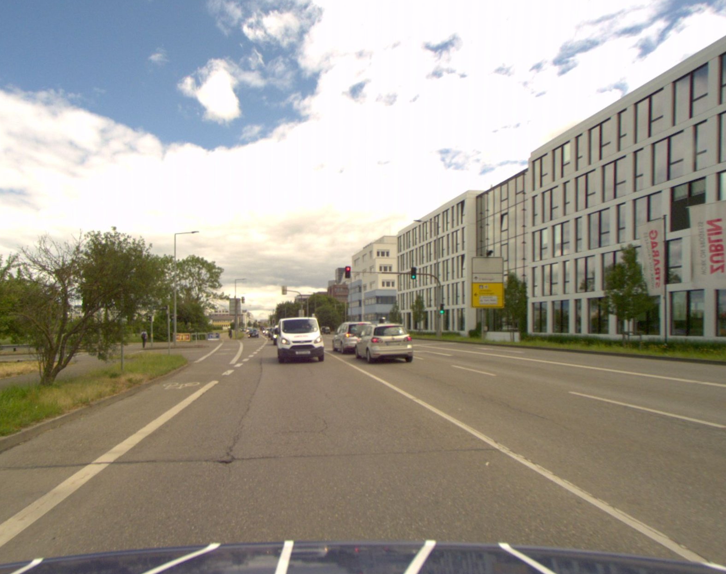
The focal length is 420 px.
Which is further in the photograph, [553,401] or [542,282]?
[542,282]

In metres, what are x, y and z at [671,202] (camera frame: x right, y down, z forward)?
(20.07, -5.37, 33.24)

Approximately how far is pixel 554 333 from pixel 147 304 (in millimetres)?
40419

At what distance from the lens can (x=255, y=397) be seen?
9428 mm

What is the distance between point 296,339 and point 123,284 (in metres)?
8.96

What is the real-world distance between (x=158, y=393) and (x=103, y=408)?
2.50 meters

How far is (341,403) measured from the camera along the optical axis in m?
8.63

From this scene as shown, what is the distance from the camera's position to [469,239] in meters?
57.9

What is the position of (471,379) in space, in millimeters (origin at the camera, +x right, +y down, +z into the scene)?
(2934, 2663, 12432)

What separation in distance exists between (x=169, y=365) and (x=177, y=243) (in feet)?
79.0

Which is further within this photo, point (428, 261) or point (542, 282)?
point (428, 261)

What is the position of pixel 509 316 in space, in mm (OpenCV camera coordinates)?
(12332, 2819, 39825)

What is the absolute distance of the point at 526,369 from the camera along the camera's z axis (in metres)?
14.6

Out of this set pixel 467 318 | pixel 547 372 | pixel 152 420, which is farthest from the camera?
pixel 467 318

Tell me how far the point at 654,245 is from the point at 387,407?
23.9m

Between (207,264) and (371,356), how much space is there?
168 feet

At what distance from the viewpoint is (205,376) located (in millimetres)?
13677

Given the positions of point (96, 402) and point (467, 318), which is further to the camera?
point (467, 318)

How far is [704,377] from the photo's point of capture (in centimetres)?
1220

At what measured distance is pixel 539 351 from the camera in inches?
870

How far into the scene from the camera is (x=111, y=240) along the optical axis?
9066mm

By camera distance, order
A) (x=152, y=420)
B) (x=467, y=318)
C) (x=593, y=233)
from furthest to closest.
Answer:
(x=467, y=318) > (x=593, y=233) > (x=152, y=420)

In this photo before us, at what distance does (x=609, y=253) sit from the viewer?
3725 cm
